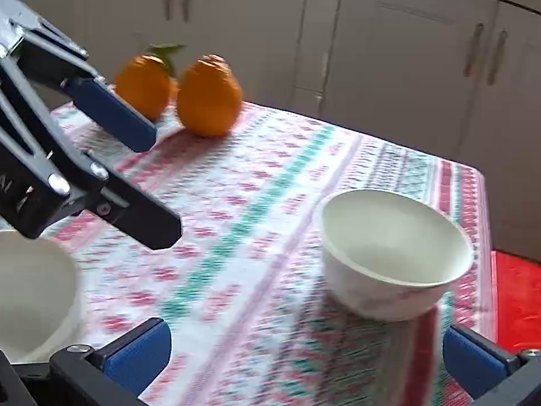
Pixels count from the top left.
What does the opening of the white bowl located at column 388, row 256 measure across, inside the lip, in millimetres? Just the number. 103
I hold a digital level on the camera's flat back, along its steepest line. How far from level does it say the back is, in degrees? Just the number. 58
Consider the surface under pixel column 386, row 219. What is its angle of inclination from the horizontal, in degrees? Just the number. 55
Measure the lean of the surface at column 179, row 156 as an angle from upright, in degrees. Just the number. 90
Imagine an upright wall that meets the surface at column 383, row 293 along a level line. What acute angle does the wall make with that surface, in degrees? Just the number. 16
